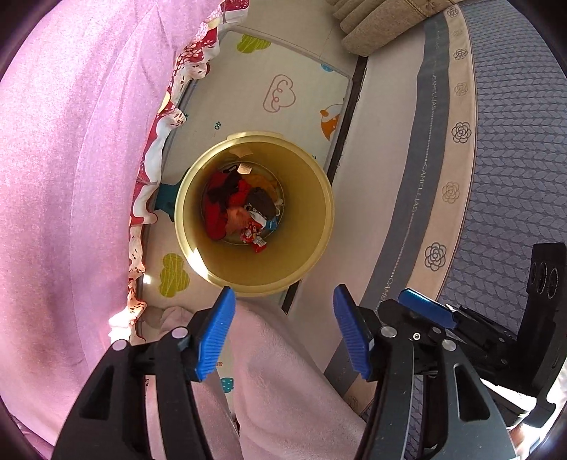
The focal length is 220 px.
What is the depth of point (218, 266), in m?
0.416
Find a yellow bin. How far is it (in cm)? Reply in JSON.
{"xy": [255, 276], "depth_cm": 44.2}
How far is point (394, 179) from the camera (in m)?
0.381
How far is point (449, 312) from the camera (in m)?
0.131
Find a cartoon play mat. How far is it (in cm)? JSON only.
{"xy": [283, 92], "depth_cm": 55.7}
